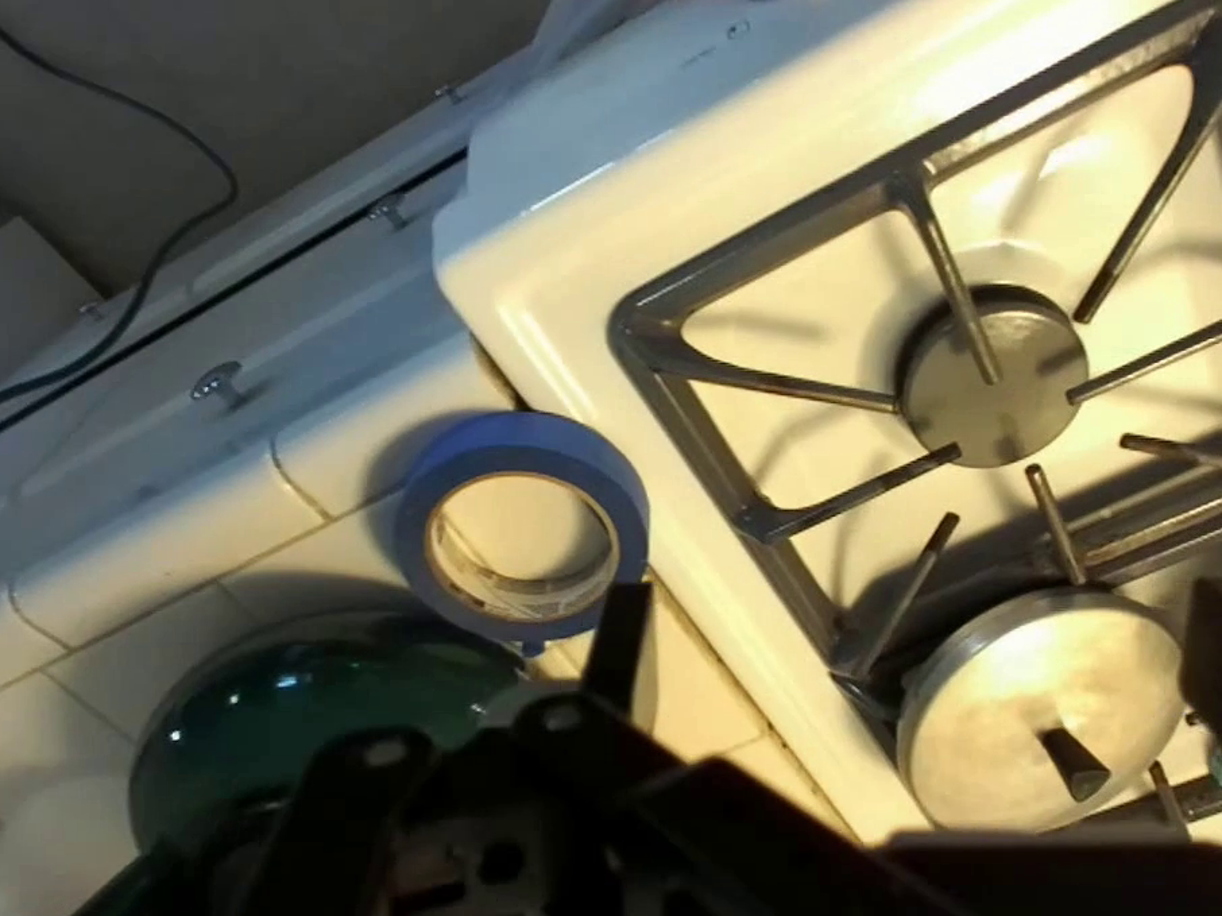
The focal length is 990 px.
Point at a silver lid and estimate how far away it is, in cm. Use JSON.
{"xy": [1031, 715], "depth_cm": 48.7}
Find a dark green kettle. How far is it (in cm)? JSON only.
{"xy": [317, 700], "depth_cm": 40.8}
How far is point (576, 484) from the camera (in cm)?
40.5
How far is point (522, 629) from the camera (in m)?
0.445
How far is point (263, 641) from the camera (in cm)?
41.7
